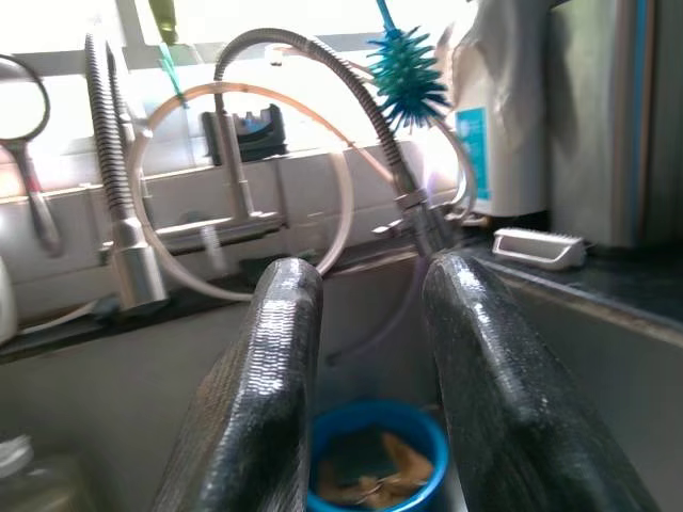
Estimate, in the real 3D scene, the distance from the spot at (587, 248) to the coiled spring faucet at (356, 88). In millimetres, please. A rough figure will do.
Somewhere around 263 millimeters.

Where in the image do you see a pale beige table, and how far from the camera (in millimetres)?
I don't see a pale beige table.

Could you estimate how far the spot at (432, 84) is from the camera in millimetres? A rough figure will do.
Depth: 345 millimeters.

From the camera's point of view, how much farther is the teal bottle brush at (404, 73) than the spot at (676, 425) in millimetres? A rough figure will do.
Roughly 76 millimeters.

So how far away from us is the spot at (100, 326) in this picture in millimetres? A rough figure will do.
Roughly 405 millimeters.

